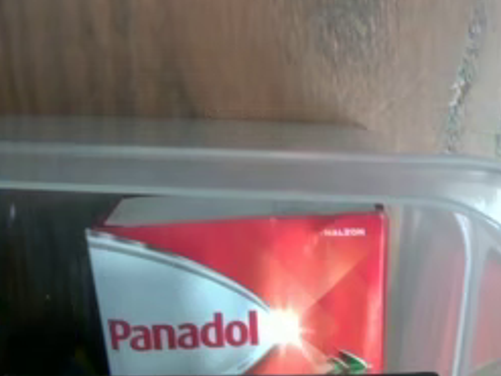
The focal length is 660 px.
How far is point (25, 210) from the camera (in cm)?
19.4
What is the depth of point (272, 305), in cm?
16.0
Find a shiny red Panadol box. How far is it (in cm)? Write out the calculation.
Location: (238, 281)
Opposite edges: (96, 286), (384, 286)
Span in pixels = 384 - 96 = 288 px
True span ≈ 7.0 cm
Depth = focal length * true span / span in pixels = 660 * 7.0 / 288 = 16.0 cm
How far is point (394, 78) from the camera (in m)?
0.17
